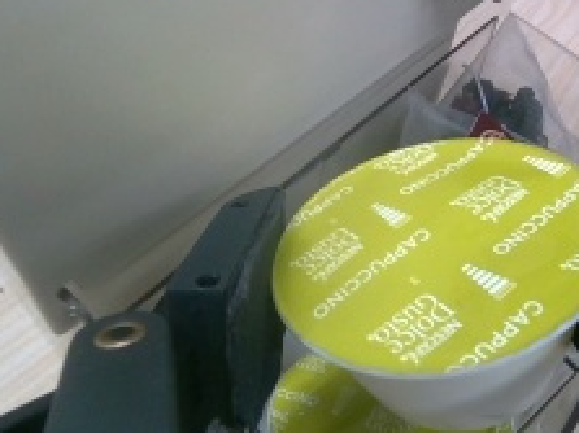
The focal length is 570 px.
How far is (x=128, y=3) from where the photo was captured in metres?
0.082

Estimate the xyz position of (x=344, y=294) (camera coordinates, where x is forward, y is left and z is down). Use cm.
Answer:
(7.9, -0.8, 1.1)

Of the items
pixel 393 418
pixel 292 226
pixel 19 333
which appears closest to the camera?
pixel 292 226

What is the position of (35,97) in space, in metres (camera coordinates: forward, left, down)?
(0.078, 0.033, -0.016)

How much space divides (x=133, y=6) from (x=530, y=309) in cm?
6.9

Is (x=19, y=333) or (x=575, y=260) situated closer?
(x=575, y=260)

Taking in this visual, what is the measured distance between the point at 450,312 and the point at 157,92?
0.057 meters

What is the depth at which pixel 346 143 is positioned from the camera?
0.483ft

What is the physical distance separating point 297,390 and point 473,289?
6.6cm

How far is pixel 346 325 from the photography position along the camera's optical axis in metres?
0.075

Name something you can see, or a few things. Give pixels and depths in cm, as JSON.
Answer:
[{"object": "tea bag", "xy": [489, 99], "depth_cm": 17.2}]

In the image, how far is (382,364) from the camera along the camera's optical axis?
0.226ft

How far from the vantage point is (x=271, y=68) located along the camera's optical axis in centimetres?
11.1

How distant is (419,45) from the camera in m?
0.153

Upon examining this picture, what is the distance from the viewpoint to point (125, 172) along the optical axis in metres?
0.095

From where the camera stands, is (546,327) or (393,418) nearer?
(546,327)

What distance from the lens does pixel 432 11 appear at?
0.150 meters

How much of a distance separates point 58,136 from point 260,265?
0.034 m
